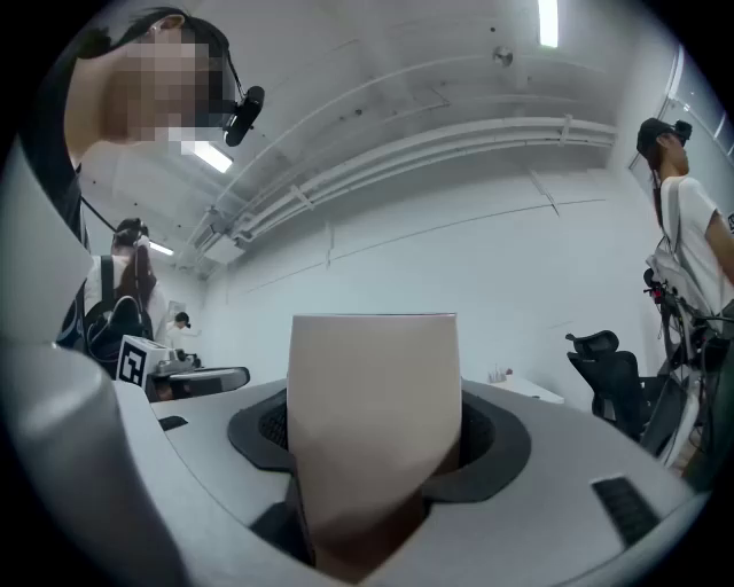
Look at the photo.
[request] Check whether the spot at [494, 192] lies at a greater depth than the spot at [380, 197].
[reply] No
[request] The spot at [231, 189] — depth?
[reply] About 6.4 feet
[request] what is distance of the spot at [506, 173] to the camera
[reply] About 4.4 feet
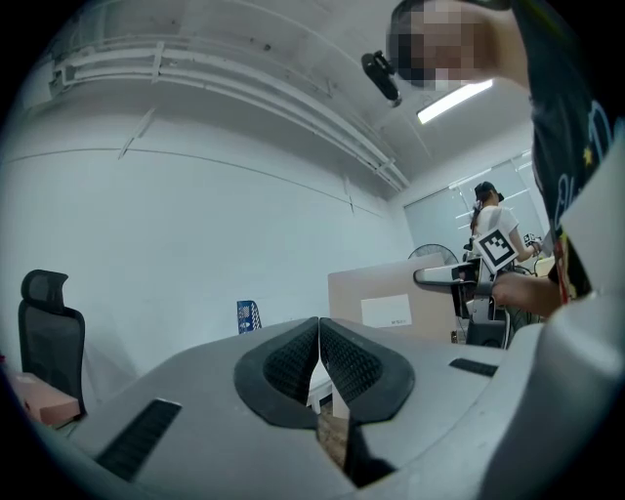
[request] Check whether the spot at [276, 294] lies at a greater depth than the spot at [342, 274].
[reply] Yes
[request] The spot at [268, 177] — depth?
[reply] About 4.0 feet
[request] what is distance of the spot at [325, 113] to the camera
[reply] About 3.8 feet
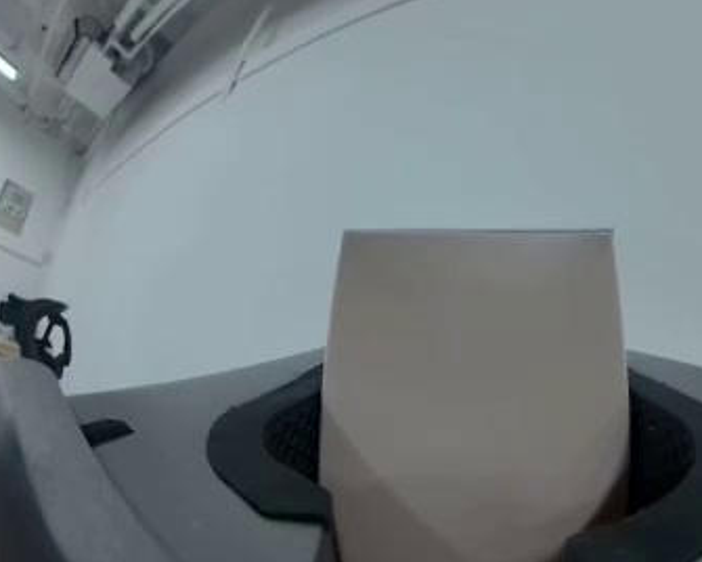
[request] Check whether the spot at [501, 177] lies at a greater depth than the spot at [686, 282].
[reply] Yes
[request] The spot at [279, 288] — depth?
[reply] About 2.3 feet
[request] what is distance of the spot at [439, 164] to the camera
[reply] About 1.7 feet
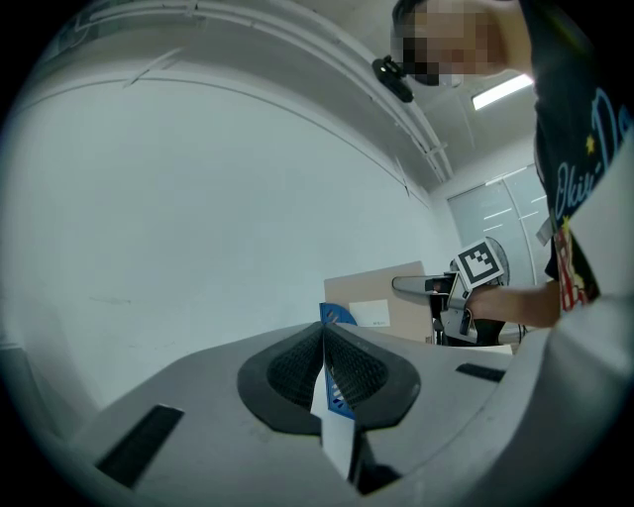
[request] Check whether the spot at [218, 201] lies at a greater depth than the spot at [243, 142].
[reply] No
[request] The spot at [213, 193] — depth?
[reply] About 1.4 feet
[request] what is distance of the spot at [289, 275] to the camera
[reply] About 1.7 feet
